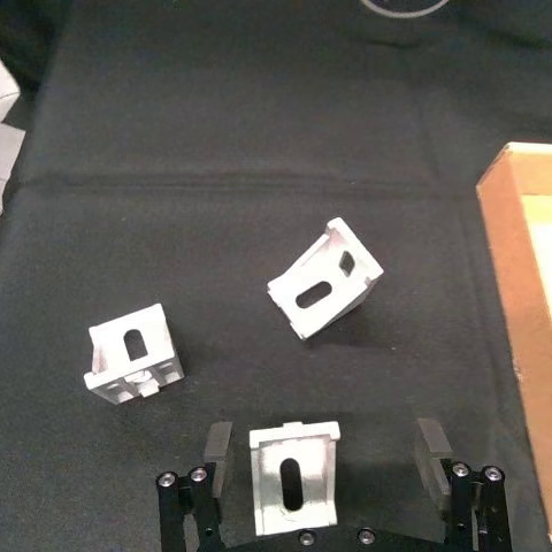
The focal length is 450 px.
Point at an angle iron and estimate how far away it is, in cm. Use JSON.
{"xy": [293, 480], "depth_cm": 19.2}
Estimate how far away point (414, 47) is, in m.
0.331
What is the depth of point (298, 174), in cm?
27.3
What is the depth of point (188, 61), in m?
0.301
